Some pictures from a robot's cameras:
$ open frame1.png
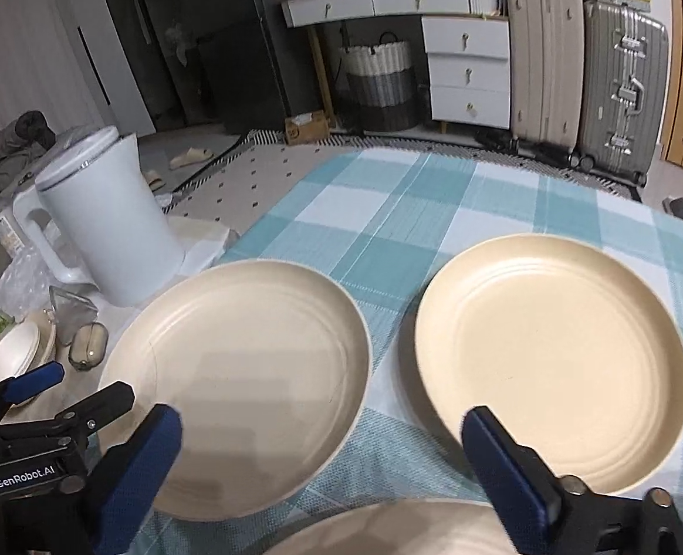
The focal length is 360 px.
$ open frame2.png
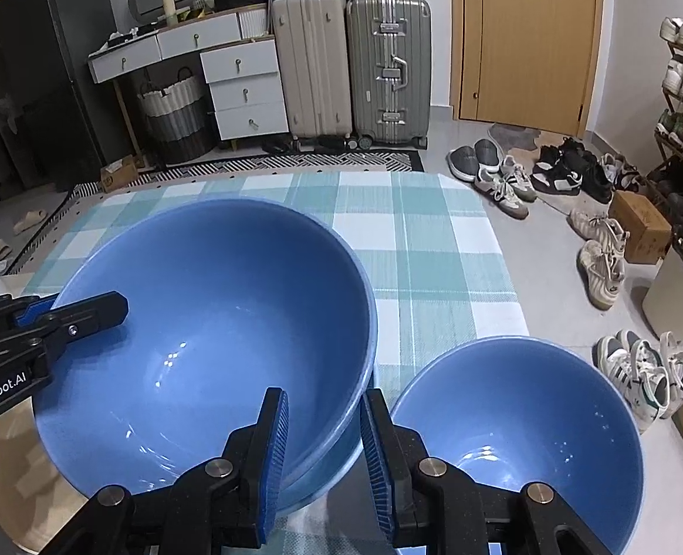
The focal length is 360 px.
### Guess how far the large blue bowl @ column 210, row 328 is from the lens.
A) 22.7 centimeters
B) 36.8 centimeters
A) 22.7 centimeters

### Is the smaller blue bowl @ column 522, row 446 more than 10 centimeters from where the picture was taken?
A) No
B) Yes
B) Yes

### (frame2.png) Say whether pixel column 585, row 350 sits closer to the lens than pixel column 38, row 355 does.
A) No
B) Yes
A) No

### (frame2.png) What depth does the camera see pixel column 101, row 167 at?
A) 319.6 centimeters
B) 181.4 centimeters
B) 181.4 centimeters

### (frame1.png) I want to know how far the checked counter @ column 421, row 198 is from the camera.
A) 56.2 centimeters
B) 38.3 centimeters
B) 38.3 centimeters

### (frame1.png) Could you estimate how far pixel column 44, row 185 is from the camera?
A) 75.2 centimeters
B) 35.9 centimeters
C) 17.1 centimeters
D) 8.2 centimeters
B) 35.9 centimeters

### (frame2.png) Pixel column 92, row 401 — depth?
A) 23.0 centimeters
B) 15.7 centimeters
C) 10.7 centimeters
B) 15.7 centimeters

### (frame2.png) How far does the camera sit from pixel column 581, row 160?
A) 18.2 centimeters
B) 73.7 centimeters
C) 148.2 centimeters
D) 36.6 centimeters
C) 148.2 centimeters

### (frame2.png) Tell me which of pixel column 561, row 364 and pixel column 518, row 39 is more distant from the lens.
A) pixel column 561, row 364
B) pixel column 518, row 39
B) pixel column 518, row 39

